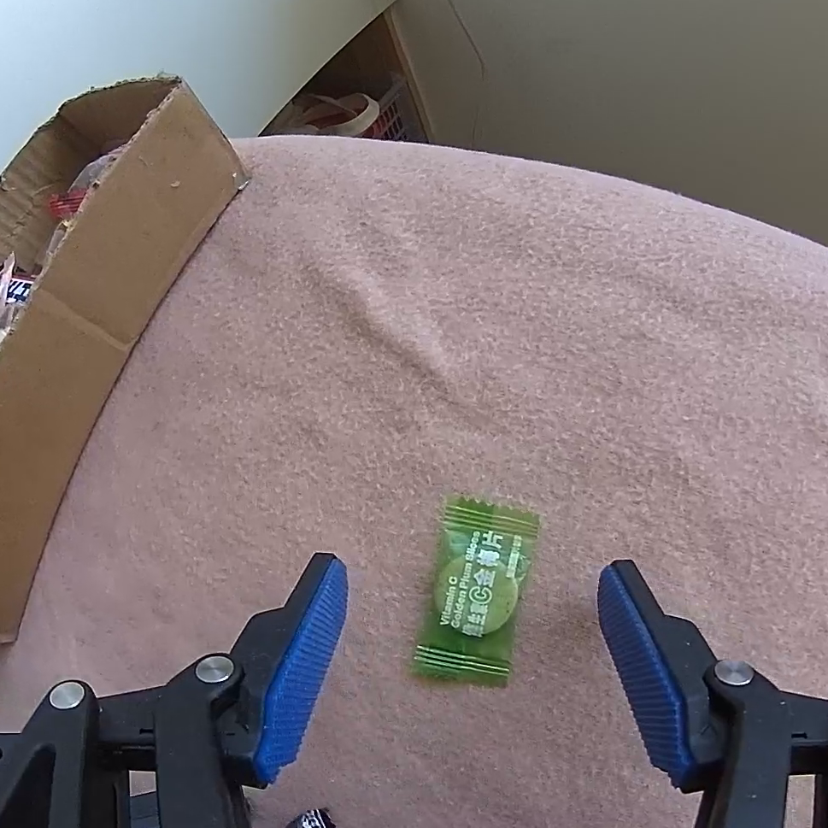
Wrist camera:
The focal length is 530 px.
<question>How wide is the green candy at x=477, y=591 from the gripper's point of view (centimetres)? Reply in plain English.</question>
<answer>A grasp on the green candy at x=477, y=591 requires a jaw opening of about 2.2 centimetres.</answer>
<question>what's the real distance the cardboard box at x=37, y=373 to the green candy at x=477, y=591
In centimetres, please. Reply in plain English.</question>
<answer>A straight line from the cardboard box at x=37, y=373 to the green candy at x=477, y=591 would be 17.0 centimetres long.</answer>
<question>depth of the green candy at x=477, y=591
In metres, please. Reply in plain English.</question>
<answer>The camera sees the green candy at x=477, y=591 at a depth of 0.128 metres.</answer>
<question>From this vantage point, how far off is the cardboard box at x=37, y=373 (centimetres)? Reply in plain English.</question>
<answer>In camera coordinates, the cardboard box at x=37, y=373 has a depth of 14.4 centimetres.</answer>
